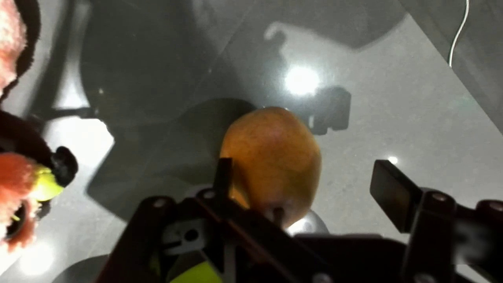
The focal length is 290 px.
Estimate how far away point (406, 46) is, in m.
0.245
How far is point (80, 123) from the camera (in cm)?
17.0
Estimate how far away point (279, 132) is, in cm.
15.5
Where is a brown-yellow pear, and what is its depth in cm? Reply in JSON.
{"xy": [269, 144], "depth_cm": 15.1}
